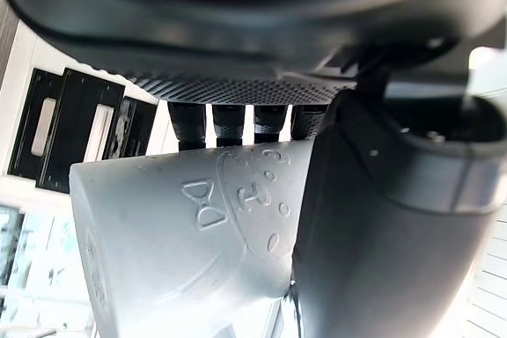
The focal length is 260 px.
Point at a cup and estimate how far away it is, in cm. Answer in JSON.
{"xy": [187, 233], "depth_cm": 8.2}
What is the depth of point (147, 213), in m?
0.080
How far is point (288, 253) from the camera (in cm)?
8.9
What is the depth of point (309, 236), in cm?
6.8
